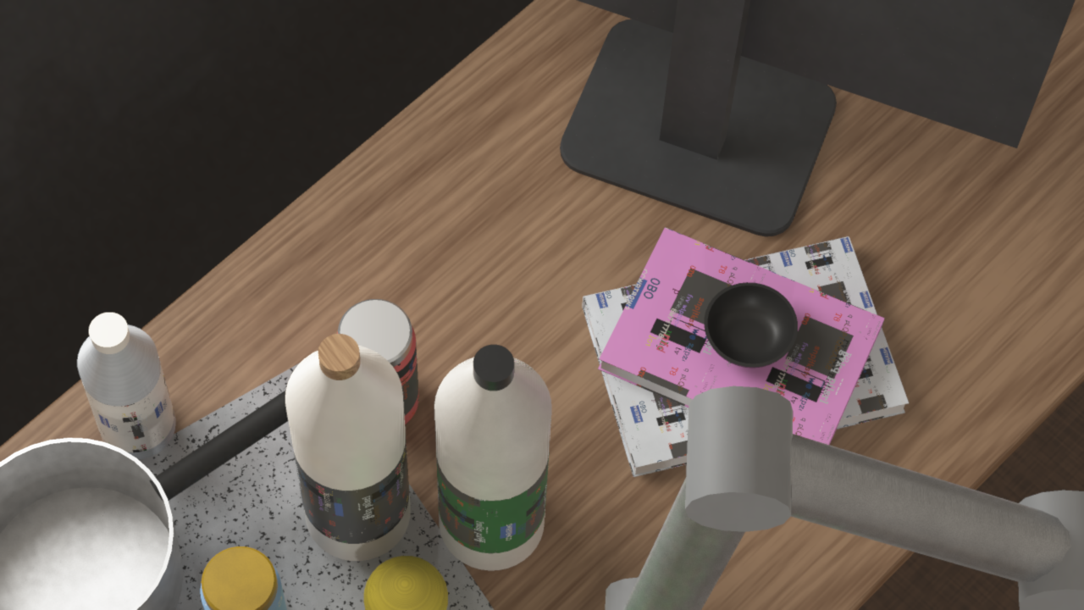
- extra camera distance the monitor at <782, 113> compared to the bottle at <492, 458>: 0.40 metres
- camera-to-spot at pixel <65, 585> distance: 2.01 metres
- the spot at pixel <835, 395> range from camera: 2.06 metres
